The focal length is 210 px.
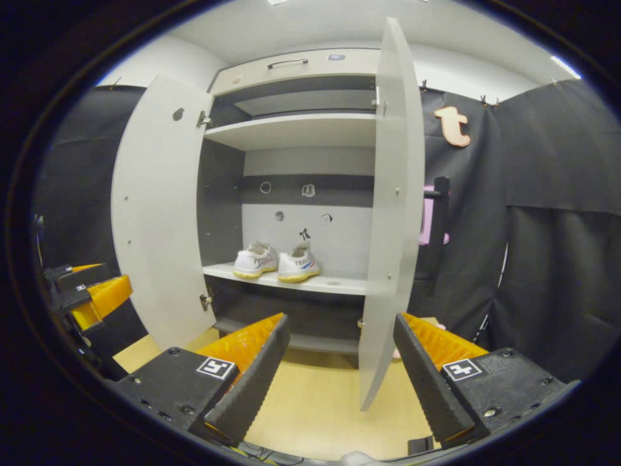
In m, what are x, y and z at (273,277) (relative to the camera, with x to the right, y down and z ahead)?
(-0.097, 0.130, 0.519)

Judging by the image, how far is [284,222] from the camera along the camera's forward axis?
29.36 inches

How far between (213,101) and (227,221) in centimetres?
46.3

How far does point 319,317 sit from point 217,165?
642 mm

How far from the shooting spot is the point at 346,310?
2.161 ft

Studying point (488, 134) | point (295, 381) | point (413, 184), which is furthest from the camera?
point (488, 134)

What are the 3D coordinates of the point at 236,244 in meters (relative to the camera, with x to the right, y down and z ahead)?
(-0.280, 0.046, 0.744)

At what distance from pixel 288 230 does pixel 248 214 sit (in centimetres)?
17.7

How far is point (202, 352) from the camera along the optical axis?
0.09 meters

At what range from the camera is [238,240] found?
75.8 centimetres

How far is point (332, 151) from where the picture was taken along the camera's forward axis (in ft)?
2.18

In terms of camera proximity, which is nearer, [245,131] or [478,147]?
[245,131]

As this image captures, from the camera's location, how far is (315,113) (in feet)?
2.11

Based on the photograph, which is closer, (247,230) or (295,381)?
(295,381)

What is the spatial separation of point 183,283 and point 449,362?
0.57m

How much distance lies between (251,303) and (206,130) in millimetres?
668

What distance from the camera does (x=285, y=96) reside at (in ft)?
1.72

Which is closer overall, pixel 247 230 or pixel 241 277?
pixel 241 277

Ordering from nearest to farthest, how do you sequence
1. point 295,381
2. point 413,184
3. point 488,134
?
point 413,184 → point 295,381 → point 488,134

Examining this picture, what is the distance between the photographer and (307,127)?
474 mm

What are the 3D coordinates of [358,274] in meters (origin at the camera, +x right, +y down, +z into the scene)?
(0.168, 0.168, 0.714)

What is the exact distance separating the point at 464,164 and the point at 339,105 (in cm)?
66.8

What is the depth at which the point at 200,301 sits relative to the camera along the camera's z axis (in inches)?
20.05
